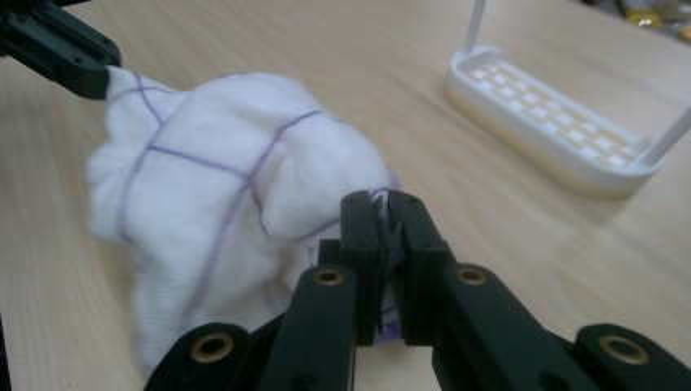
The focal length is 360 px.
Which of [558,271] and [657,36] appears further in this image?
[657,36]

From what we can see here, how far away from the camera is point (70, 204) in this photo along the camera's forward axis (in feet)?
0.738

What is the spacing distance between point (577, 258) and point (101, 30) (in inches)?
18.40

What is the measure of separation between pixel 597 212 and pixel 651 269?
0.138ft

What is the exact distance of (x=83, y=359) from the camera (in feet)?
0.552

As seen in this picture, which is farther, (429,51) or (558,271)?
(429,51)

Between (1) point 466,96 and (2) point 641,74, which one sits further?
(2) point 641,74

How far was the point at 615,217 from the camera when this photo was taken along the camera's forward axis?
0.735ft

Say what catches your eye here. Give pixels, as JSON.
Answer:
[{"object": "cloth", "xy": [220, 188]}]

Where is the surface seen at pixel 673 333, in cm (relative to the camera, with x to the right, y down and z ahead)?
(16.7, 7.0, 17.9)

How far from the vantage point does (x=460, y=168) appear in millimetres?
249

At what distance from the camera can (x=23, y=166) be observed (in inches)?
9.62

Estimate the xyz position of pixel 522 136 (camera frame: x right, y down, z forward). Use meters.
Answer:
(0.127, -0.042, 0.252)

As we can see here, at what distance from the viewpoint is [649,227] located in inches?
8.66

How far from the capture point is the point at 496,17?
1.301ft

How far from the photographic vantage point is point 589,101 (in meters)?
0.302

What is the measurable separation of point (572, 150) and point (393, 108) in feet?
0.433

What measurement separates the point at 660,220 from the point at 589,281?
0.252 ft
